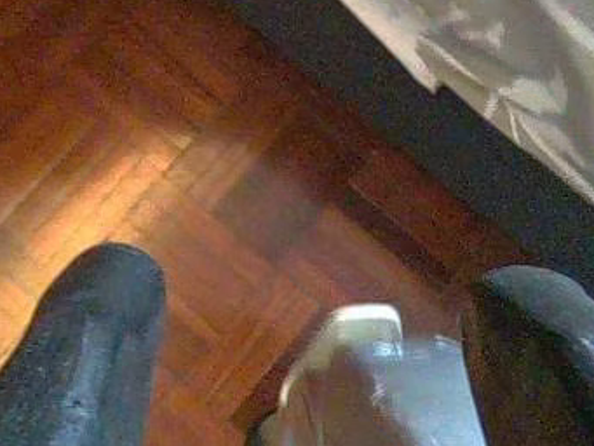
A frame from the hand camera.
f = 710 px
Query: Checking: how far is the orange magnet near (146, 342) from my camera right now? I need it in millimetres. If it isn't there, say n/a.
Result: n/a
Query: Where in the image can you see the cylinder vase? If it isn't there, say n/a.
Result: n/a
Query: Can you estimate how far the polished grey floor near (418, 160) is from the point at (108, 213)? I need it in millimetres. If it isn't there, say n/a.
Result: n/a
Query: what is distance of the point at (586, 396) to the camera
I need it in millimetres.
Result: 70 millimetres
